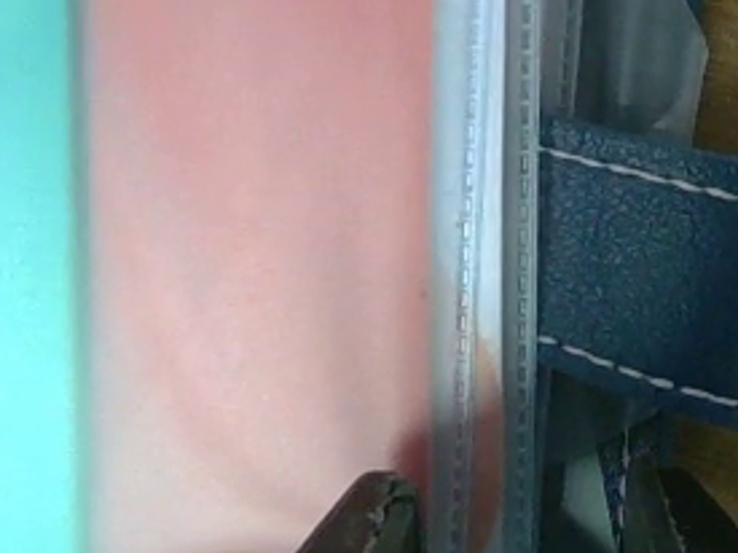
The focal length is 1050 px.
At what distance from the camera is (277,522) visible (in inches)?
4.04

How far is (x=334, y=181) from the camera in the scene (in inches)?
3.64

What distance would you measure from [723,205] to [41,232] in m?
0.064

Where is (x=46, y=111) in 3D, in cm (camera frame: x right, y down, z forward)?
(-3.0, -1.6, 10.2)

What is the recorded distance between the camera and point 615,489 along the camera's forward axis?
98 mm

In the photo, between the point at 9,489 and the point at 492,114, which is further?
the point at 9,489

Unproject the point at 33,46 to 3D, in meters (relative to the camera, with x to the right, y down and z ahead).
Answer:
(-0.031, -0.021, 0.101)

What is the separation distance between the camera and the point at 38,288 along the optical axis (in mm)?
107

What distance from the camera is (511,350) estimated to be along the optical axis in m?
0.090

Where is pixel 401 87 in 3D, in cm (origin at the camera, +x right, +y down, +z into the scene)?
(0.3, -1.6, 8.8)

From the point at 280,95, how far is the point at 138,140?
0.051ft

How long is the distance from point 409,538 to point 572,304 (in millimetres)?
23

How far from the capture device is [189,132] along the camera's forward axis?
3.82 inches

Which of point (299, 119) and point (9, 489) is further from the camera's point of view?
point (9, 489)

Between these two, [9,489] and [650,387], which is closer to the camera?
[650,387]

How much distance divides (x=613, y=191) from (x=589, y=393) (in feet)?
0.069

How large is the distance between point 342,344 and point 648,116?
0.035m

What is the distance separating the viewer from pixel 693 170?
0.261ft

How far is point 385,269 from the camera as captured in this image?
0.092 metres

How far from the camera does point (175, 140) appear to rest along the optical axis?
0.321 feet
